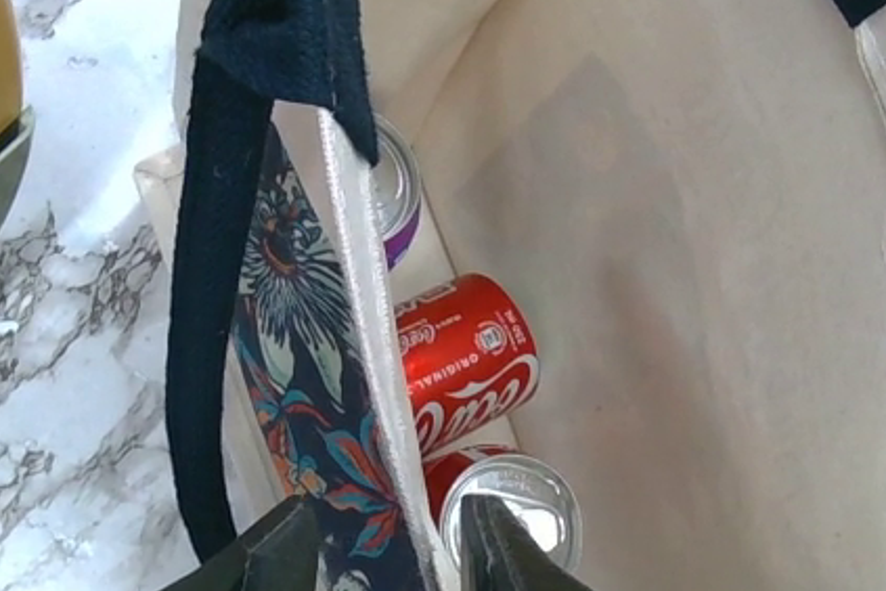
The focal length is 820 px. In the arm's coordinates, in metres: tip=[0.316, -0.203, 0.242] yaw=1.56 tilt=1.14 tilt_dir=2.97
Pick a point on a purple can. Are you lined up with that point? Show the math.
Purple can: pixel (399, 200)
Spot straight below the gripper: (236, 571)
Gap right in the image ≈ 0.036 m
Gap up in the image ≈ 0.121 m
Image right, in the arm's axes = (cos(yaw), sin(yaw)) = (cos(1.56), sin(1.56)) = (0.011, 1.000)
Image up, in the arm's axes = (-sin(yaw), cos(yaw)) = (-1.000, 0.011)
Move = gap right × image right + gap up × image up = 0.036 × (0.011, 1.000) + 0.121 × (-1.000, 0.011) = (-0.121, 0.037) m
Target = tip + move = (0.316, -0.203) + (-0.121, 0.037) = (0.195, -0.166) m
Length of the move = √((-0.121)² + 0.037²) = 0.127 m
Lined up (within 0.02 m)? 0.127 ≥ 0.02, so no
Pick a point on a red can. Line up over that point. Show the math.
Red can: pixel (468, 346)
Spot straight below the gripper: (236, 571)
Gap right in the image ≈ 0.078 m
Gap up in the image ≈ 0.085 m
Image right, in the arm's axes = (cos(yaw), sin(yaw)) = (cos(1.56), sin(1.56)) = (0.011, 1.000)
Image up, in the arm's axes = (-sin(yaw), cos(yaw)) = (-1.000, 0.011)
Move = gap right × image right + gap up × image up = 0.078 × (0.011, 1.000) + 0.085 × (-1.000, 0.011) = (-0.084, 0.079) m
Target = tip + move = (0.316, -0.203) + (-0.084, 0.079) = (0.232, -0.124) m
Length of the move = √((-0.084)² + 0.079²) = 0.115 m
Lined up before moving (within 0.02 m)? 0.115 ≥ 0.02, so no
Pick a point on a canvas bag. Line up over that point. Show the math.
Canvas bag: pixel (727, 158)
Spot straight below the gripper: (236, 571)
Gap right in the image ≈ 0.129 m
Gap up in the image ≈ 0.123 m
Image right, in the arm's axes = (cos(yaw), sin(yaw)) = (cos(1.56), sin(1.56)) = (0.011, 1.000)
Image up, in the arm's axes = (-sin(yaw), cos(yaw)) = (-1.000, 0.011)
Move = gap right × image right + gap up × image up = 0.129 × (0.011, 1.000) + 0.123 × (-1.000, 0.011) = (-0.122, 0.130) m
Target = tip + move = (0.316, -0.203) + (-0.122, 0.130) = (0.194, -0.073) m
Length of the move = √((-0.122)² + 0.130²) = 0.178 m
Lined up before moving (within 0.02 m)? 0.178 ≥ 0.02, so no
